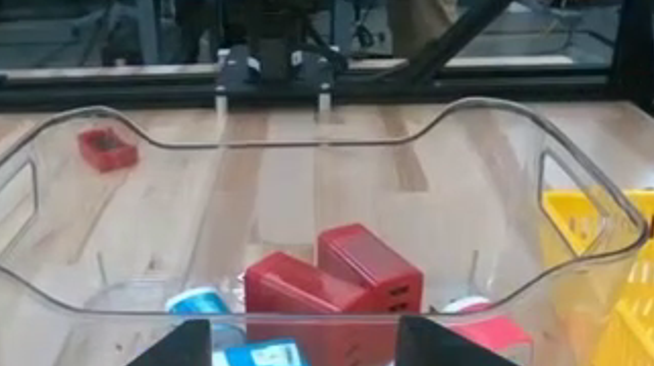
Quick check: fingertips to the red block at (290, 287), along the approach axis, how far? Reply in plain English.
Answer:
It's 18.5 centimeters.
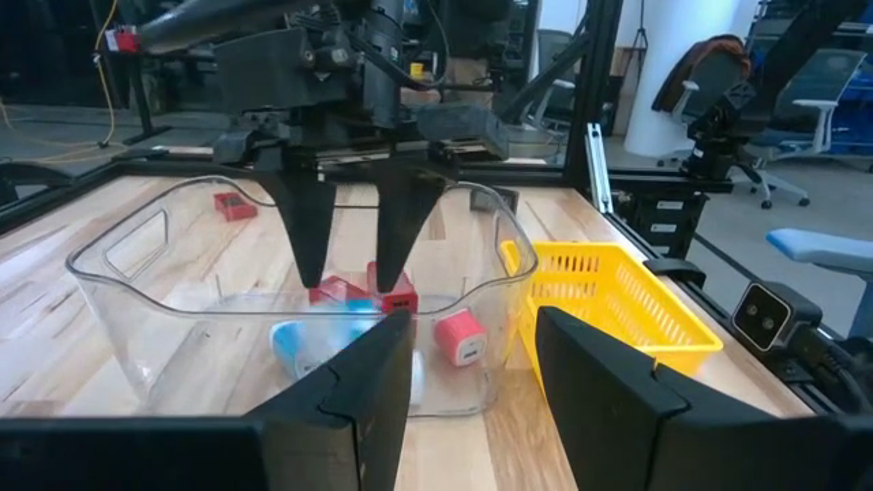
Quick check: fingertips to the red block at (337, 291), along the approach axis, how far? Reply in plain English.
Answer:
It's 20.3 centimeters.
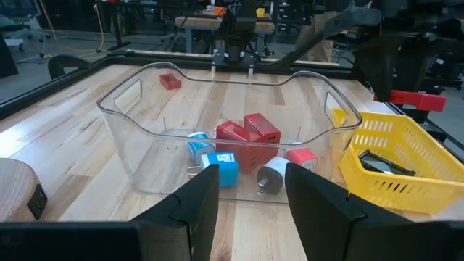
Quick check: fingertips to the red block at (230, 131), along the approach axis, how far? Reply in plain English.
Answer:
It's 19.1 centimeters.
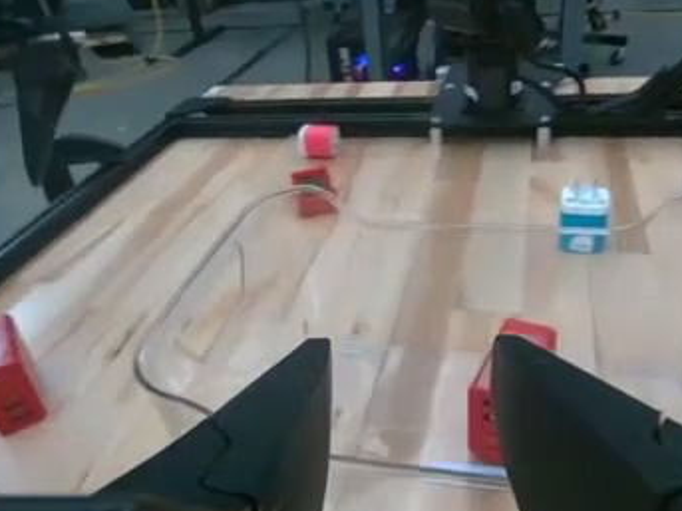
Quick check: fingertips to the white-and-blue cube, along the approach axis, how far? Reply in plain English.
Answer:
It's 35.6 centimeters.
